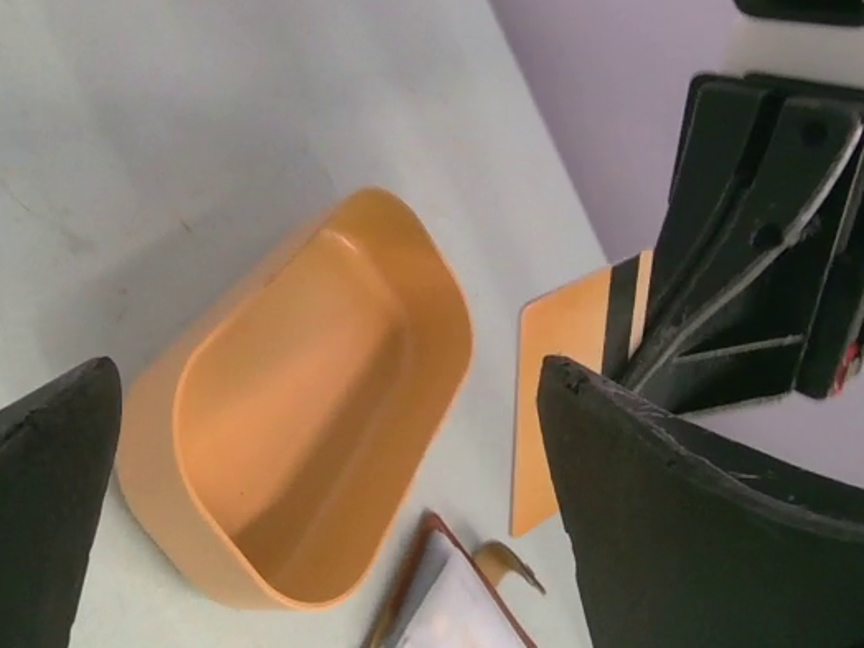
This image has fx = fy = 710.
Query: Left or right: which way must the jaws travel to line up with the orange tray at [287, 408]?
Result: left
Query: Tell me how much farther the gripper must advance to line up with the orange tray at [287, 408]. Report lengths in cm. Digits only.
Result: 7.2
